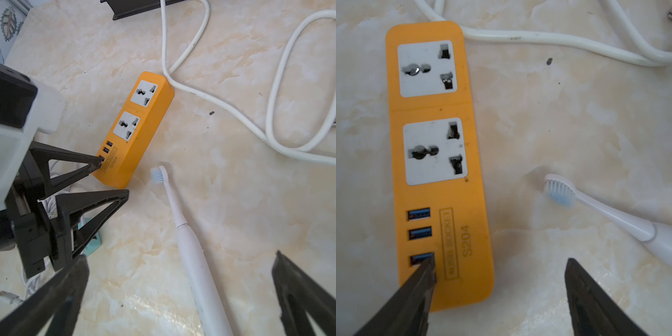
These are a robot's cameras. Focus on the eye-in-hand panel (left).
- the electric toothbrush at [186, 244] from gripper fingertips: 104 millimetres
